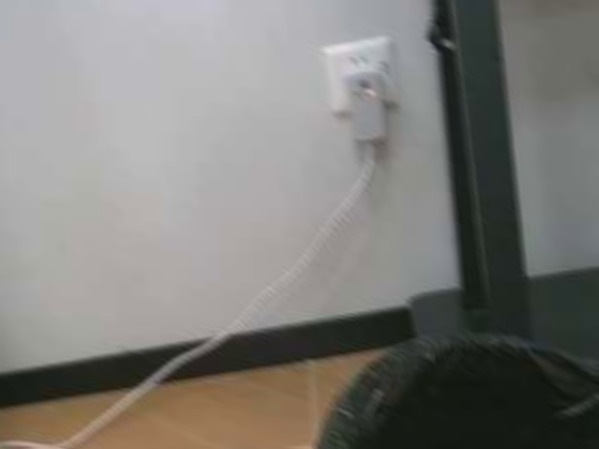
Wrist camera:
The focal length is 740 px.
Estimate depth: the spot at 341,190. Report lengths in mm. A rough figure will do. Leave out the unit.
1025
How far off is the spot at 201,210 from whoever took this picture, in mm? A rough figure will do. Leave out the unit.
1034
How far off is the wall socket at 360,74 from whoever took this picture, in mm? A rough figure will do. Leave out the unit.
958
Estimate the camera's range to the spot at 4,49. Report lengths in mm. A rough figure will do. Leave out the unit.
971
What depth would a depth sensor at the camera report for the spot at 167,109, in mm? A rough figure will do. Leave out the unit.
994
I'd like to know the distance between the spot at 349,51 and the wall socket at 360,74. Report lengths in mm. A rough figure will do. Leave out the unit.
35
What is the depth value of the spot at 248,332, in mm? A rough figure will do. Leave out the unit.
1087
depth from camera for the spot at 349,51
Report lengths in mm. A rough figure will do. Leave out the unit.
969
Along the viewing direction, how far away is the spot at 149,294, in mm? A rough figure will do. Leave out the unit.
1070
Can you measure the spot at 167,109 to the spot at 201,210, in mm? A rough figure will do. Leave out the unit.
142
